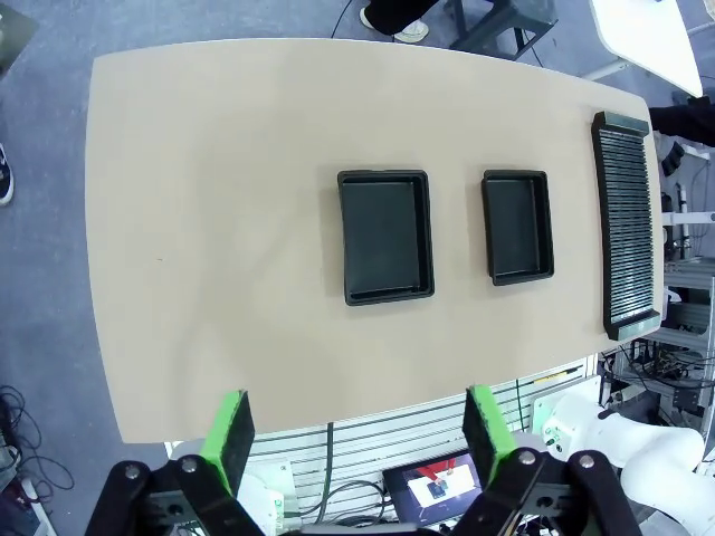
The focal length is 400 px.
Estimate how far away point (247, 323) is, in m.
0.556
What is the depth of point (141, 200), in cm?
50.0
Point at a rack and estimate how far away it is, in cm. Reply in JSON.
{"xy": [627, 223], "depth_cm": 73.1}
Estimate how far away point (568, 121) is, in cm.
69.3
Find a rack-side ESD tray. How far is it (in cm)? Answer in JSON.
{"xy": [516, 227], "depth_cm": 66.9}
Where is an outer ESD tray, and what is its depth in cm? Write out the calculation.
Pixel: (387, 236)
Edge pixels: (382, 170), (390, 302)
Size in the image = √((390 - 382)² + (302 - 170)²) = 132 px
Physical size ≈ 19.1 cm
Depth = focal length · physical size / size in the image = 400 · 19.1 / 132 = 57.9 cm
